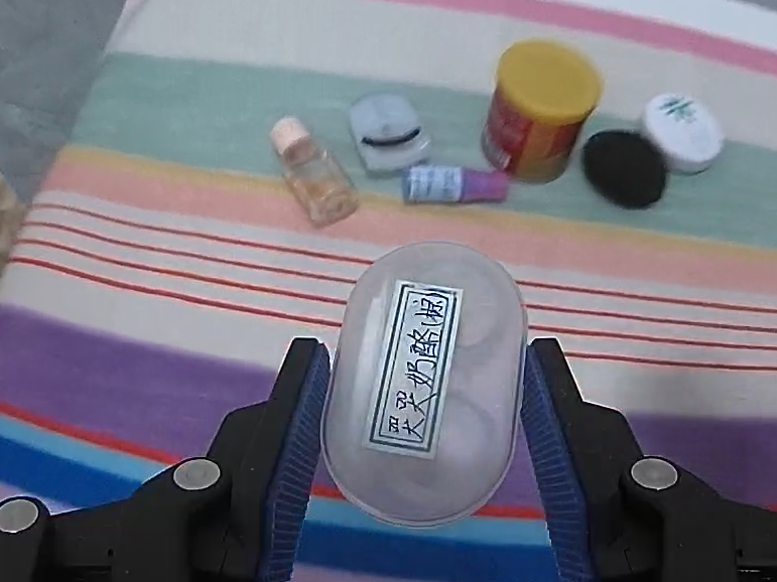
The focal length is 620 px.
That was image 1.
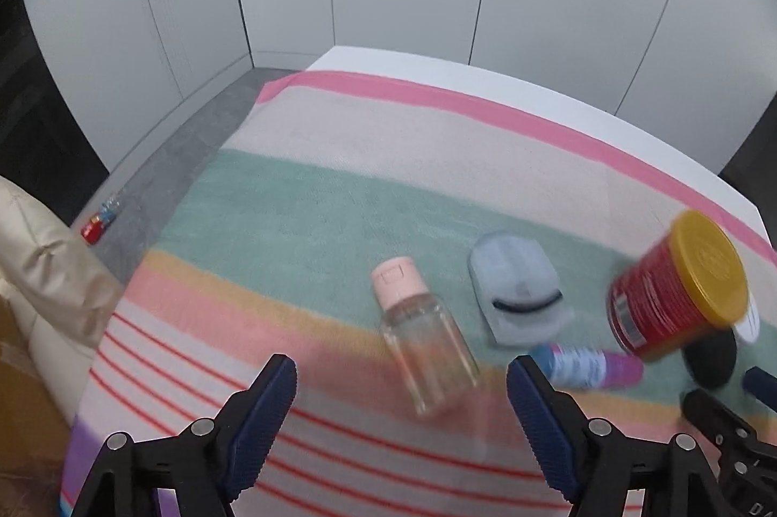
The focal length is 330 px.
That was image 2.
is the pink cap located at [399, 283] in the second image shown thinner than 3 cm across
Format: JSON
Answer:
{"estimate": true}
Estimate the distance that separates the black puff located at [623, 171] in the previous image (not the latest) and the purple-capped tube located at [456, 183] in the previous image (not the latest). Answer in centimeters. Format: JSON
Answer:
{"estimate_cm": 10.6}
